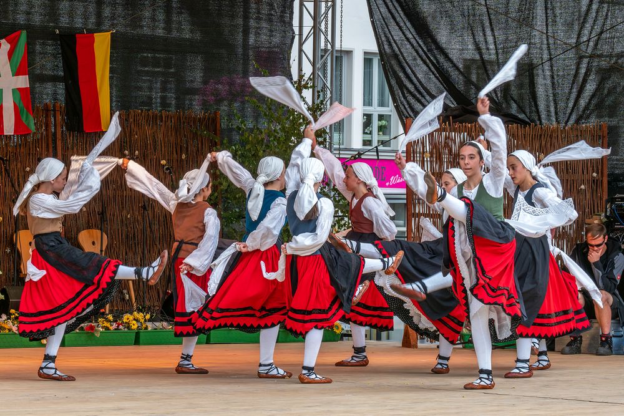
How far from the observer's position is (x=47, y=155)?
15481mm

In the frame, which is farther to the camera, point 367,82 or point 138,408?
point 367,82

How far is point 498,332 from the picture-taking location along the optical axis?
29.2 feet

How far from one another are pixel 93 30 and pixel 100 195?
1474 millimetres

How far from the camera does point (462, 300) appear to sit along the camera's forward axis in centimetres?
898

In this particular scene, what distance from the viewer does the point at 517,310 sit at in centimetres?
875

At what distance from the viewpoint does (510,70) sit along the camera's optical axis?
29.7 ft

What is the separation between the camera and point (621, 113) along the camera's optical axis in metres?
14.8

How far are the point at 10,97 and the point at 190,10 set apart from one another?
2132 mm

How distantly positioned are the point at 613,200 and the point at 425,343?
6.53 ft

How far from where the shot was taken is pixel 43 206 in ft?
30.0

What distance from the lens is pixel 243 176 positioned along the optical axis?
10.1m

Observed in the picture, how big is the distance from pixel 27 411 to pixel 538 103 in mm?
9097

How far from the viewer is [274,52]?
55.1ft

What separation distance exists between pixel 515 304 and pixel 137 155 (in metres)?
7.71

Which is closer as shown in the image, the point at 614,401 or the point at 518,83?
the point at 614,401

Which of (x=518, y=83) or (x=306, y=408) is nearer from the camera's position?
(x=306, y=408)

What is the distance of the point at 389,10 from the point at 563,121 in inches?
68.9

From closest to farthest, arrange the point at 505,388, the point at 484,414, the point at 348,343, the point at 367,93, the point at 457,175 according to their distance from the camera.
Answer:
the point at 484,414, the point at 505,388, the point at 457,175, the point at 348,343, the point at 367,93

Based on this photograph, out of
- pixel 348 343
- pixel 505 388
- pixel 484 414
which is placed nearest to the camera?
pixel 484 414

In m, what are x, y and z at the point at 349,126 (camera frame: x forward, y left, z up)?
(31.90, -0.67, 1.46)

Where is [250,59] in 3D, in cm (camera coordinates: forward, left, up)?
(1665, 57, 138)

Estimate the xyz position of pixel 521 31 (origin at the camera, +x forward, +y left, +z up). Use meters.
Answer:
(15.01, -1.76, 1.48)
